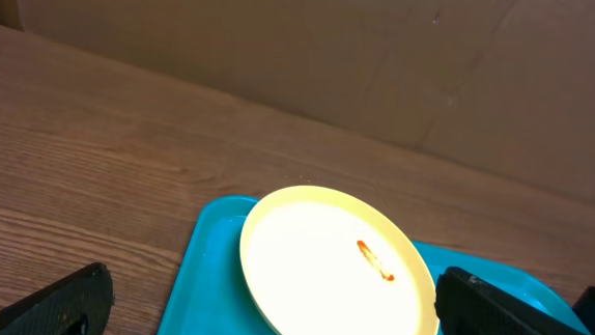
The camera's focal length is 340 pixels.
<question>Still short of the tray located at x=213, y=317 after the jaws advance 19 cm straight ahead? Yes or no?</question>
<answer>no</answer>
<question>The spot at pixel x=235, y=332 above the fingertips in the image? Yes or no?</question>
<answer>no</answer>
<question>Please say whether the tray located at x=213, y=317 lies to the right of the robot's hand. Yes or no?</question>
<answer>no</answer>
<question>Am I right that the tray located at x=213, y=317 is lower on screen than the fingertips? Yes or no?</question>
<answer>yes</answer>
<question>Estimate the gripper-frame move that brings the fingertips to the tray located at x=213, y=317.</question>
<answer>left 4.6 cm / down 14.4 cm / forward 10.5 cm</answer>
